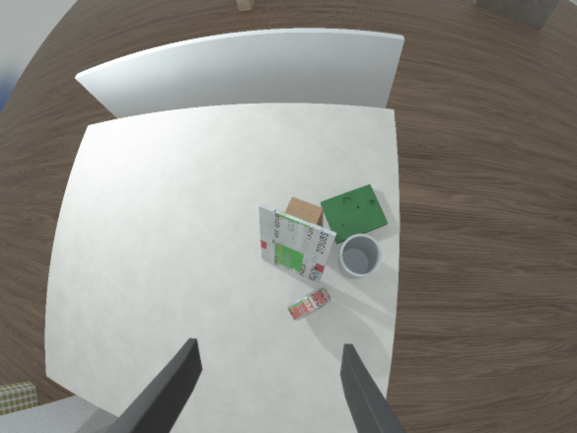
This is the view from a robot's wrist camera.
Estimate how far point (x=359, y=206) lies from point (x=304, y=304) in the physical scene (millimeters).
246 mm
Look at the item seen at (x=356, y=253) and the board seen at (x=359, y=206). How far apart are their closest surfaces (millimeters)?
15 mm
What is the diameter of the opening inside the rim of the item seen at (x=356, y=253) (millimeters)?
66 mm
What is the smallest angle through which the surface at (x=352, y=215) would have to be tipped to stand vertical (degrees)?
90°
